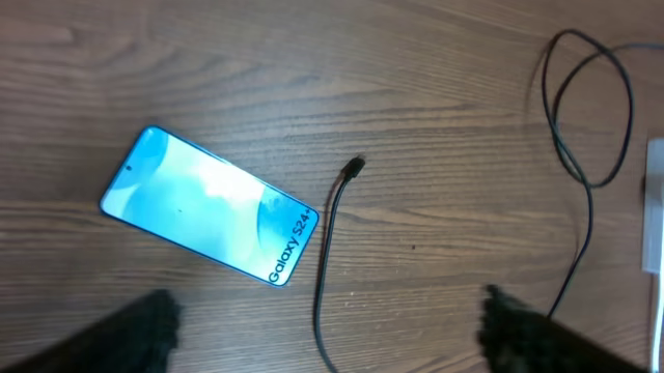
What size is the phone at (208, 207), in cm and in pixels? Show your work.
Real size ~ 15.6 cm
Opposite edges: (122, 165), (301, 254)
Size in pixels = sqrt((301 - 122)**2 + (254 - 165)**2) = 200 px
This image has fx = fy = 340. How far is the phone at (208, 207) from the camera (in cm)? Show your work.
Depth = focal length * real size / size in pixels = 340 * 15.6 / 200 = 26.5 cm
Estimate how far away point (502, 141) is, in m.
0.398
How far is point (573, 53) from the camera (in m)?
0.441
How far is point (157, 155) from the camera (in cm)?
25.1
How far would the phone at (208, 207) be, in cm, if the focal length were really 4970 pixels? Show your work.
Depth = focal length * real size / size in pixels = 4970 * 15.6 / 200 = 387.7 cm
